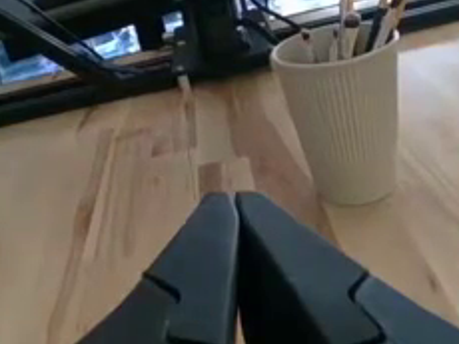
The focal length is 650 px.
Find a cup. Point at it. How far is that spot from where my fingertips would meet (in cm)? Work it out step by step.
Where the fingertips would meet: pixel (244, 213), depth ~ 10.9 cm
Cup: pixel (340, 93), depth ~ 40.2 cm
Forward = object depth - fingertip depth = 40.2 - 10.9 = 29.3 cm
Right of the fingertips ~ 8.8 cm
Down from the fingertips ~ -2.5 cm
Distance = sqrt(forward**2 + right**2 + down**2) = sqrt(29.3**2 + 8.8**2 + (-2.5)**2) = 30.7 cm
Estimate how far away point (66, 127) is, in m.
0.714
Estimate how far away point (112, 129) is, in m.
0.676
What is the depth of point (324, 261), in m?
0.077
